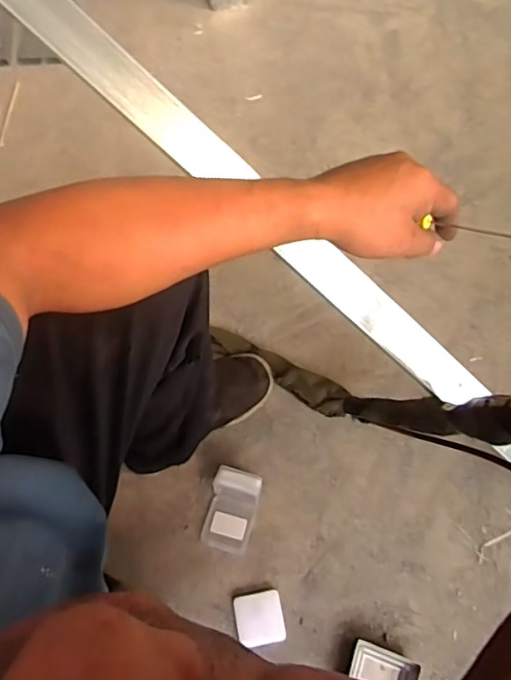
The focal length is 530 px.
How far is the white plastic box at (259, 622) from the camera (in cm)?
73.3
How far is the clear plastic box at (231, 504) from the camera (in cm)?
75.7
